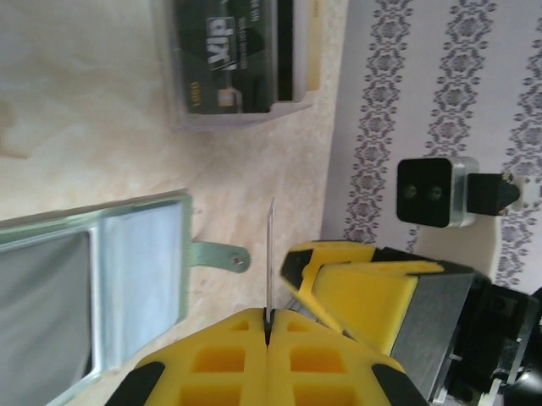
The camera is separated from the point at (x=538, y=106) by 56.2cm.
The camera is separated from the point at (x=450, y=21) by 59.3cm.
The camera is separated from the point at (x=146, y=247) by 21.4cm.
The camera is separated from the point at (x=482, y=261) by 17.9cm.
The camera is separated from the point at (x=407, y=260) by 19.3cm.
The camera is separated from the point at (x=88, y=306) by 18.2cm.
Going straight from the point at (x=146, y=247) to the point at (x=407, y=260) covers 16.1cm.
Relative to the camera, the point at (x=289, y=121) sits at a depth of 42.5cm.
